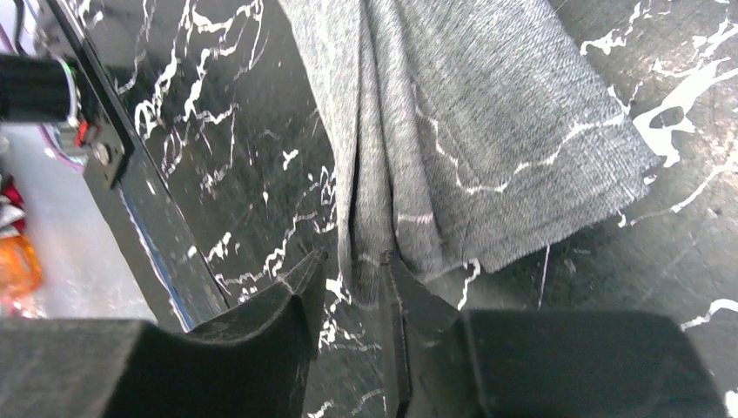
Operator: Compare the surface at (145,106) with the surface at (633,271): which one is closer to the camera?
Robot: The surface at (633,271).
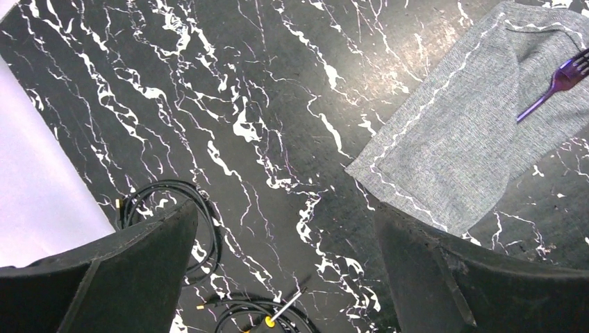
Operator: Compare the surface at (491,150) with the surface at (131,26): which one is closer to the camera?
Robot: The surface at (491,150).
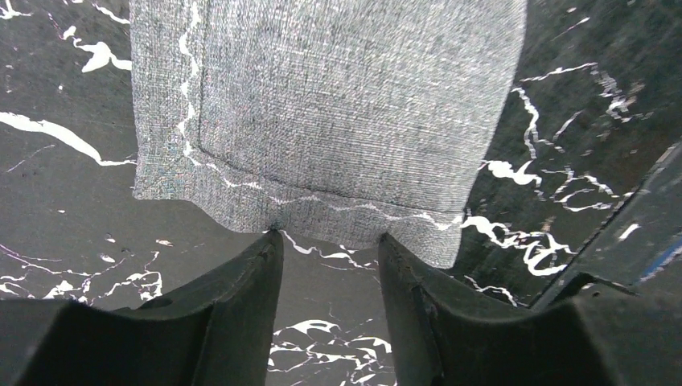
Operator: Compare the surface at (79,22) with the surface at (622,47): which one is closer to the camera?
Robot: The surface at (79,22).
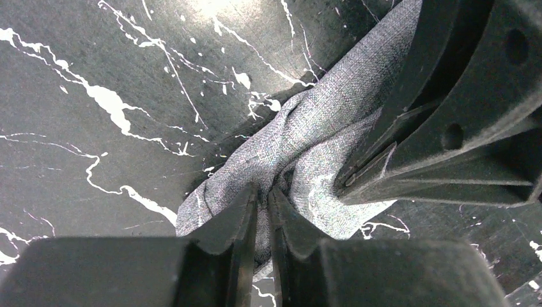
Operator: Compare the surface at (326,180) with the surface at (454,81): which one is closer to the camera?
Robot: The surface at (454,81).
